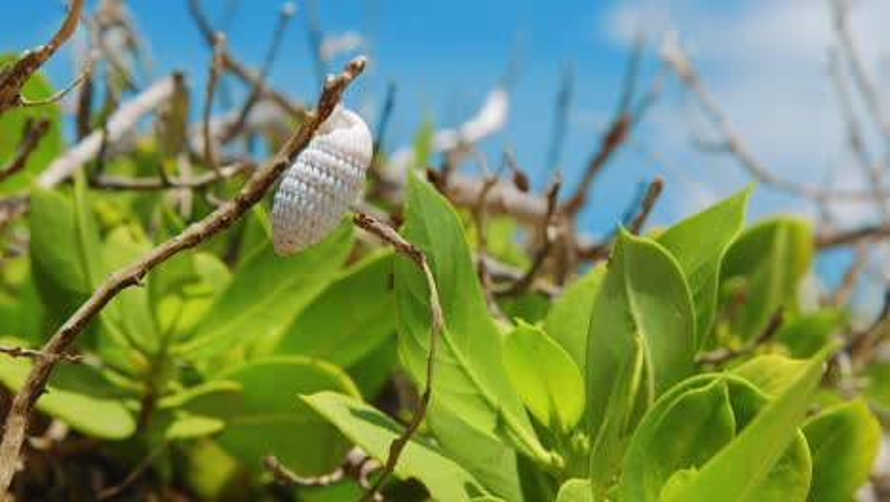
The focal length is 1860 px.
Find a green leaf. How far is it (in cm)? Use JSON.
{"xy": [461, 324], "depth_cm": 36.6}
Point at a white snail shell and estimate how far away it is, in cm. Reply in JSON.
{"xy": [322, 183], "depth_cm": 34.5}
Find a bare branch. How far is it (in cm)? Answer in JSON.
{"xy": [210, 103], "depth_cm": 46.2}
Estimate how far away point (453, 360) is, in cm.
36.6
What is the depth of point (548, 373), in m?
0.363
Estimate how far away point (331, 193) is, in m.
0.347
